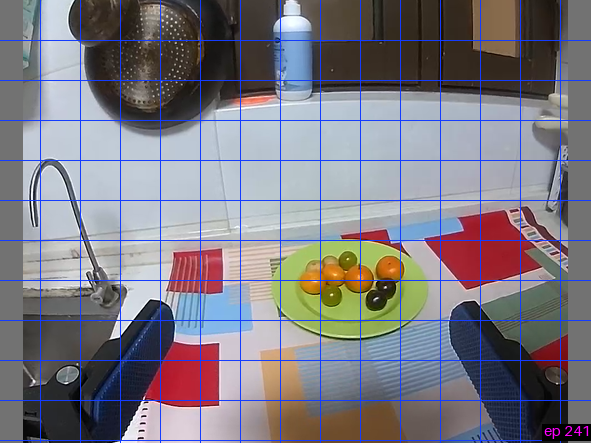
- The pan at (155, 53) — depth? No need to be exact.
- 15 in.
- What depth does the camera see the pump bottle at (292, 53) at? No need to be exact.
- 18 in.
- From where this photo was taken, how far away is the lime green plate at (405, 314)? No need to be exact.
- 16 in.
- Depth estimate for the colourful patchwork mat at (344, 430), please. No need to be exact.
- 11 in.
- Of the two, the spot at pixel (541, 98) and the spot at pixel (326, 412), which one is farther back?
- The spot at pixel (541, 98).
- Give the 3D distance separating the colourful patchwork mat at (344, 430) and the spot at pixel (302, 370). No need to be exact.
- 4 in.
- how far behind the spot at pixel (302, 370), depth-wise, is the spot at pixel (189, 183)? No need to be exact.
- 7 in.
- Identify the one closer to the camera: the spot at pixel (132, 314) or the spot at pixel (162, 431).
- The spot at pixel (162, 431).
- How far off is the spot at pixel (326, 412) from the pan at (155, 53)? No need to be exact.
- 19 in.
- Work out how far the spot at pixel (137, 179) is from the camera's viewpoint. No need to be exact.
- 20 in.
